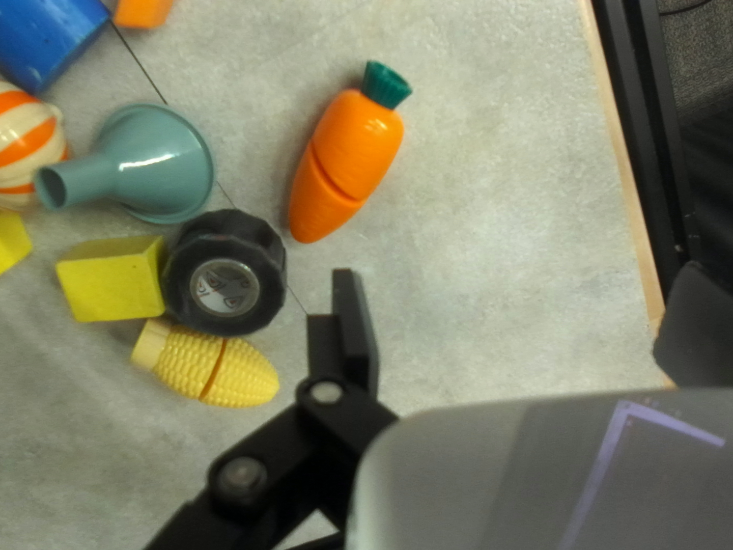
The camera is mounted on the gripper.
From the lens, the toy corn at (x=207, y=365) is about 26 centimetres away.
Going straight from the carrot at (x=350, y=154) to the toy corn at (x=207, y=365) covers 12 centimetres.
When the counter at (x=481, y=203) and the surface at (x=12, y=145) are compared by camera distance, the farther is the counter at (x=481, y=203).
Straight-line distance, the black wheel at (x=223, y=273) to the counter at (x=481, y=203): 13 centimetres.
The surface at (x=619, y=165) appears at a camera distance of 27 centimetres.
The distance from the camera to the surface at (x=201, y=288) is 24 centimetres.
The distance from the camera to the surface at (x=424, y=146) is 25 centimetres.
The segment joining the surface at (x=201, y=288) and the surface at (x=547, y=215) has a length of 17 centimetres.
